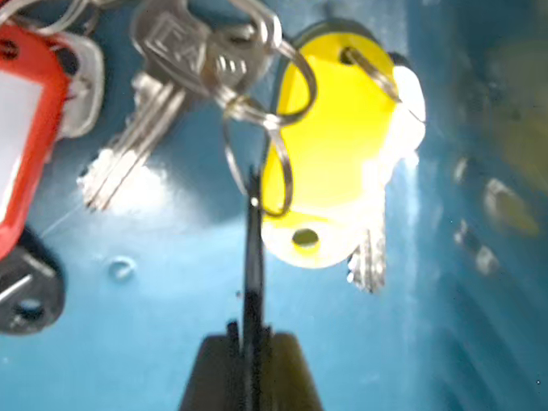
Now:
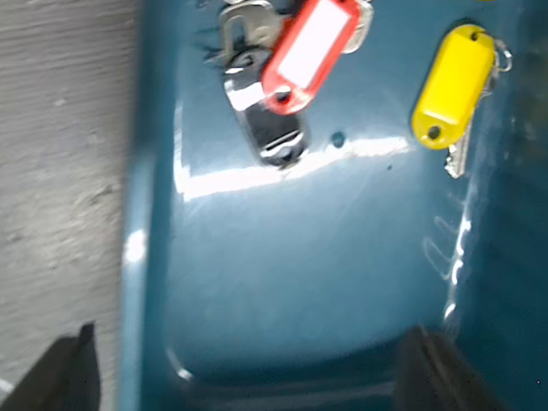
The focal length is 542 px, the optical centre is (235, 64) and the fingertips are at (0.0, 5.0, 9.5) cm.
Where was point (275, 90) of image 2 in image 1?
out of view
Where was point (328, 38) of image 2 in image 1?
[14, 128]
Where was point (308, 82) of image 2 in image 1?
[3, 210]
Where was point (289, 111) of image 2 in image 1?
out of view
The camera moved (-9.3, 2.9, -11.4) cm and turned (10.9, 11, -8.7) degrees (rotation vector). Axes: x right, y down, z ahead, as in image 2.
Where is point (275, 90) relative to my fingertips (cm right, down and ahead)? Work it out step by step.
Same point in image 1: out of view, so can't triangulate
Estimated depth: about 19.3 cm
Right of the camera = (x - centre x) * depth / focal length = (275 - 235) * 19.3 / 542 = 1.4 cm
Down from the camera = (y - centre y) * depth / focal length = (90 - 64) * 19.3 / 542 = 0.9 cm
From the fingertips = (right, down, depth) - fingertips = (1.4, 0.9, 19.3) - (0.0, 5.0, 9.5) = (1.4, -4.1, 9.8) cm
Is that point where the fingertips would close? no
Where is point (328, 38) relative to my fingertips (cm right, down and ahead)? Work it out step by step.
Same point in image 1: (14, 128)
Lens distortion: small
With the camera's turn undone = (14, 128) rotated by (-10.9, -11, 8.7) degrees = (-148, 201)
Disparity in x = -148 - 328 = -476 px
Pixels from centre = -148 - 235 = -383 px
Depth = (focal length * move right - pixels from centre * move ahead) / disparity = (542 * (-9.3) - (-383) * (-11.4)) / (-476) = (-5040.6 - 4366.2) / (-476) = -9406.8 / (-476) = 19.8 cm
Right of the camera = (x - centre x) * depth / focal length = (328 - 235) * 19.8 / 542 = 3.4 cm
Down from the camera = (y - centre y) * depth / focal length = (38 - 64) * 19.8 / 542 = -0.9 cm
From the fingertips = (right, down, depth) - fingertips = (3.4, -0.9, 19.8) - (0.0, 5.0, 9.5) = (3.4, -5.9, 10.3) cm
Is that point where the fingertips would close? no
